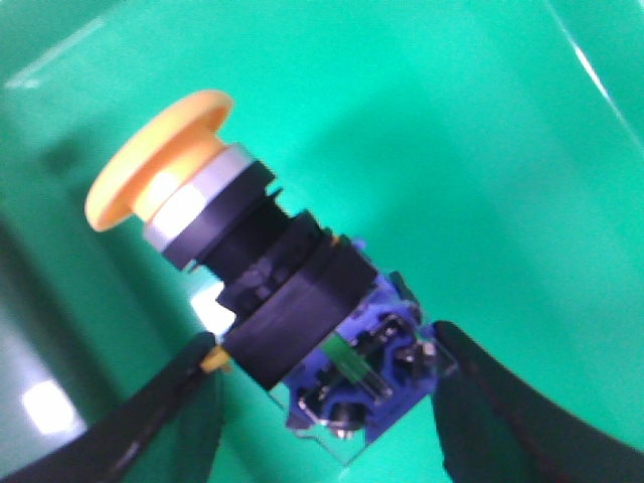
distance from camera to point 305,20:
21.3 centimeters.
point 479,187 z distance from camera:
21.0 centimeters.
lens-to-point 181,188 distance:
9.5 centimeters.
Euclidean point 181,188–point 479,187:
14.9 centimeters.
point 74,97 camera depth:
21.7 centimeters.
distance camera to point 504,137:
21.0 centimeters.
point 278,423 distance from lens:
21.2 centimeters.
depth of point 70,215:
20.3 centimeters.
